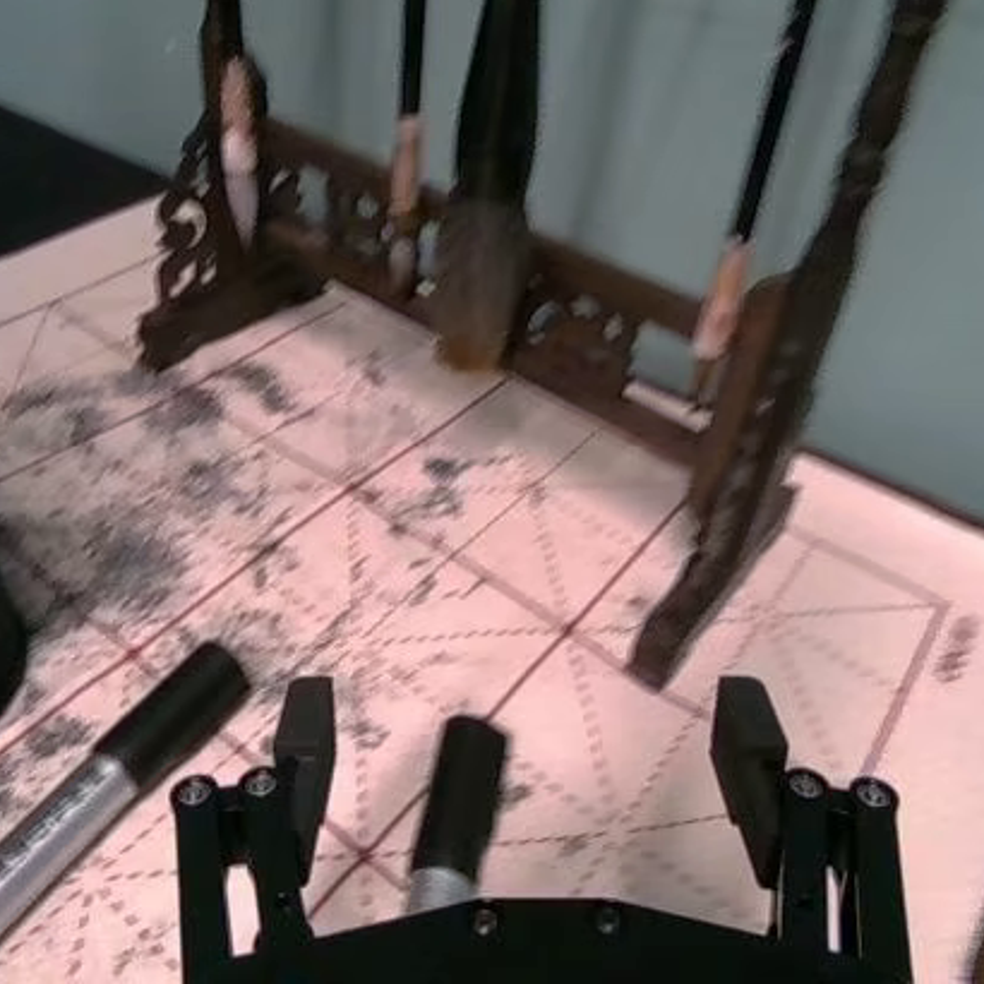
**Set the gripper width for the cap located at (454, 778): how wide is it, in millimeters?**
19 millimeters

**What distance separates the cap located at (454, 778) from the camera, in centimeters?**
26.0 centimeters

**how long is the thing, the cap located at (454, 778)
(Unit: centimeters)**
4.3 centimeters

